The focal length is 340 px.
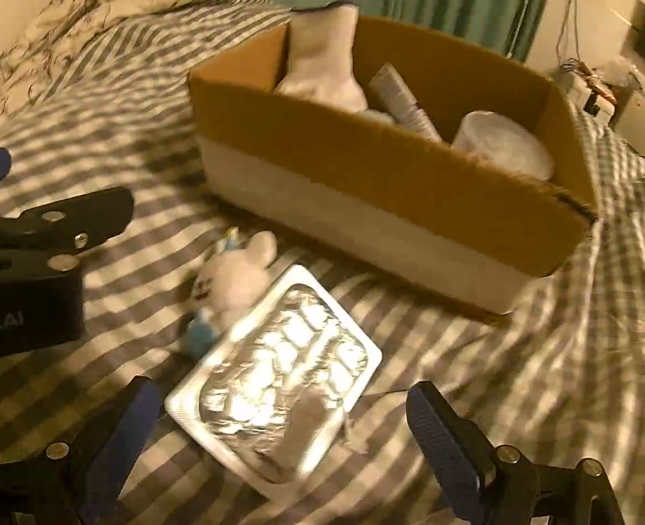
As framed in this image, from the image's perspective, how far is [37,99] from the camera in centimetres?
27.3

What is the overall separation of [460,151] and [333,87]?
0.132 m

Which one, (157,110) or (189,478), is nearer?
(189,478)

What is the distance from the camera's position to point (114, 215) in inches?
4.03

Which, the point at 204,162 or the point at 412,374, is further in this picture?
the point at 204,162

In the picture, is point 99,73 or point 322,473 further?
point 99,73

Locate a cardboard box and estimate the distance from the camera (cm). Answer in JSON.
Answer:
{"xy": [371, 205], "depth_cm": 16.2}

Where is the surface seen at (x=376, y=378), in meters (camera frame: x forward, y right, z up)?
(0.169, 0.029, -0.060)

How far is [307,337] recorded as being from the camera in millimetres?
157

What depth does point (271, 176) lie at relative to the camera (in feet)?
0.585

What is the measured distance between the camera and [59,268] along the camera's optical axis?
5.6 centimetres

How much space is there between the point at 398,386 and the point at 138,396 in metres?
0.130

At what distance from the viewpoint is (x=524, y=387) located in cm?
15.1

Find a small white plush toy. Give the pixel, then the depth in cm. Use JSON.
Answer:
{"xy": [232, 277], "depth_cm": 15.9}

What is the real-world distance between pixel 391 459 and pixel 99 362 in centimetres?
14.8

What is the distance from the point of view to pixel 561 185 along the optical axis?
15.7 centimetres

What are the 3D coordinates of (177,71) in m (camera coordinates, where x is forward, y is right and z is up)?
(0.318, -0.157, 0.223)

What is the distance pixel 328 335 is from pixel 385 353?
0.038m

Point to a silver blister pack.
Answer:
(276,378)

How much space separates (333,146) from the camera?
145mm
